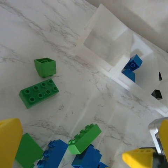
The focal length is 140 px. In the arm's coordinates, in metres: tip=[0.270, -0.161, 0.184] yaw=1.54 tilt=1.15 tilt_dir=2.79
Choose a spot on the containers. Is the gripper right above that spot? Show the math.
Containers: pixel (107, 41)
Spot straight below the gripper: (34, 144)
Error right in the image ~ 0.180 m
Error up in the image ~ 0.341 m
Image right, in the arm's axes = (cos(yaw), sin(yaw)) = (cos(1.54), sin(1.54)) = (0.031, 1.000)
Image up, in the arm's axes = (-sin(yaw), cos(yaw)) = (-1.000, 0.031)
Move = error right * image right + error up * image up = 0.180 * (0.031, 1.000) + 0.341 * (-1.000, 0.031) = (-0.335, 0.191) m
Target = tip + move = (0.270, -0.161) + (-0.335, 0.191) = (-0.065, 0.030) m
Distance to move = sqrt((-0.335)**2 + 0.191**2) = 0.386 m
Lined up (within 0.02 m)? 0.386 >= 0.02, so no
